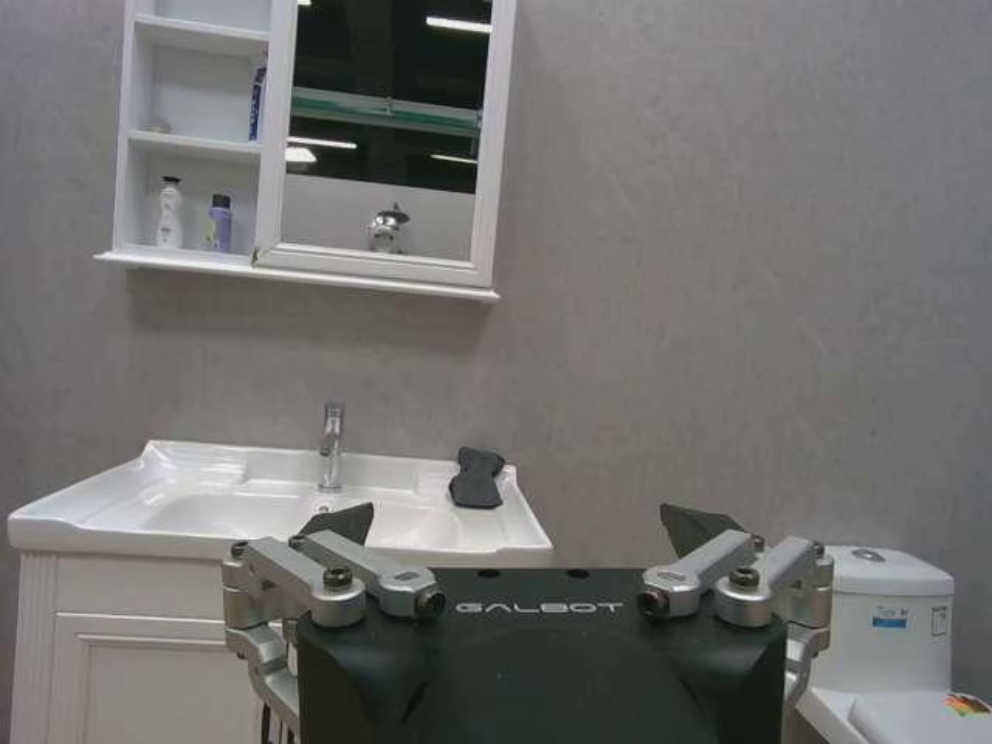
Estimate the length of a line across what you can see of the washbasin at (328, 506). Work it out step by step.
True size ≈ 79.4 cm
Endpoints: (54, 493), (533, 517)
Size in pixels = √((533 - 54)² + (517 - 493)²) = 480 px
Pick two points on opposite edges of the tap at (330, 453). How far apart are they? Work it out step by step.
True size ≈ 19.5 cm
Endpoints: (329, 492), (333, 400)
Size in pixels = √((333 - 329)² + (492 - 400)²) = 92 px
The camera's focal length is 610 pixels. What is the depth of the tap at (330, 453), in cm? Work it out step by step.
Depth = focal length × true size / size in pixels = 610 × 19.5 / 92 = 129.3 cm
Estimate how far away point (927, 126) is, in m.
1.440
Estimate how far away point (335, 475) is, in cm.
127.4
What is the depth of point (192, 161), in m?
1.277
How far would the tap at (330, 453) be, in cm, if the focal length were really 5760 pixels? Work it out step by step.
Depth = focal length × true size / size in pixels = 5760 × 19.5 / 92 = 1220.9 cm
